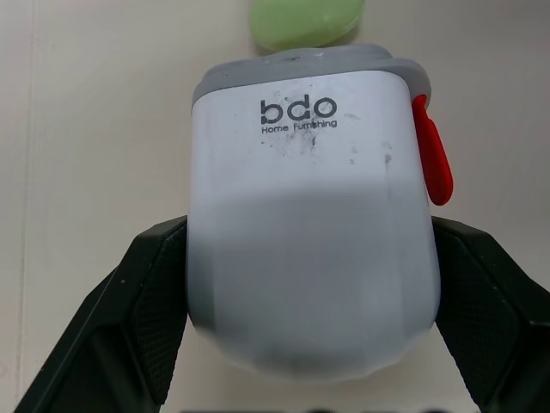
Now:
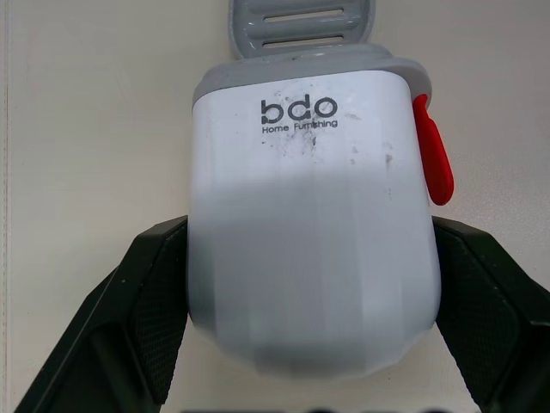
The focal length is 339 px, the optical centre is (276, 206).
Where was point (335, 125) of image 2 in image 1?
moved
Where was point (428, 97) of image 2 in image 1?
on the gripper
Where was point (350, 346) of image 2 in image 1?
moved
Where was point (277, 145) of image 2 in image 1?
moved
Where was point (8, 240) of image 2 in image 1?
out of view
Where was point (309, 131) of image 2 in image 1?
moved
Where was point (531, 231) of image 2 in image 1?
out of view
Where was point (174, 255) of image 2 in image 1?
on the gripper
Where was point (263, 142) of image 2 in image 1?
moved
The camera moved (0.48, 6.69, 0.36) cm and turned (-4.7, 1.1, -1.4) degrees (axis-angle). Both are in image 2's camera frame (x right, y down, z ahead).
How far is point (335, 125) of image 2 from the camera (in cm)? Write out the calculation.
In image 1: it moved, so can't triangulate
Estimated depth: about 8.2 cm
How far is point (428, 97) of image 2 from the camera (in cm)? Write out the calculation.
In image 1: it moves with the camera, so can't triangulate
Estimated depth: about 9.8 cm
